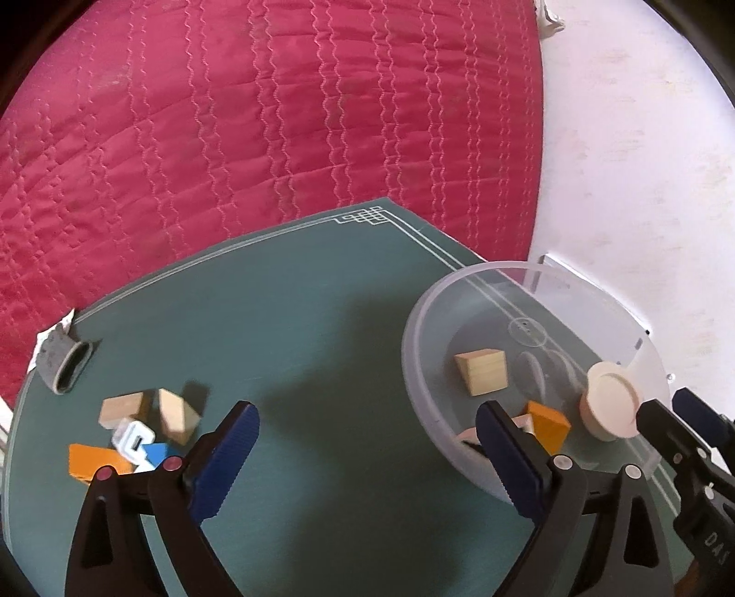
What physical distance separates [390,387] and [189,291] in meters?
0.290

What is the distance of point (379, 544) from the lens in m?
0.120

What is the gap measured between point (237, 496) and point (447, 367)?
0.564 feet

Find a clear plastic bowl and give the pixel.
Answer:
(416,349)

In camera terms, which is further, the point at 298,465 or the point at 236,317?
the point at 236,317

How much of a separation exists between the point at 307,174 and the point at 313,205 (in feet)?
0.188

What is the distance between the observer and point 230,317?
270 mm

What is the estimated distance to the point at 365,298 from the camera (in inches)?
10.84

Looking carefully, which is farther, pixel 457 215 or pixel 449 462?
pixel 457 215

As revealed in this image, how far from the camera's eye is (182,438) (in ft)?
0.538

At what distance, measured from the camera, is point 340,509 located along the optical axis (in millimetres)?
137

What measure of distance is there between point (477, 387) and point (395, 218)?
1.009 ft

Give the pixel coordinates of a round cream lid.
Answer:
(611, 398)

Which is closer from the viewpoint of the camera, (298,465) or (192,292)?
(298,465)

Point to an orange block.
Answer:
(94, 462)

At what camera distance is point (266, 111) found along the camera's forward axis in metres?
0.322

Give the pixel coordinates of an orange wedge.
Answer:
(547, 425)

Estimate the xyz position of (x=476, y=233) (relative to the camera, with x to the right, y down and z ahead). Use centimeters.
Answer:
(25.7, -21.4, 62.5)

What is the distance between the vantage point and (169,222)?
35.4 cm

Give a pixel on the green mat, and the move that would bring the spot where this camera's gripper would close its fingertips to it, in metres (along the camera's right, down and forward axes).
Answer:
(299,345), offset (-0.059, -0.016, 0.106)

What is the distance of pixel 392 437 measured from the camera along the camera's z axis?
17.0cm

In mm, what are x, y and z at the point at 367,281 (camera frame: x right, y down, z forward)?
(-2, -43, 297)

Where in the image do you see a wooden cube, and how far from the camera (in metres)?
(483,371), 0.185 metres
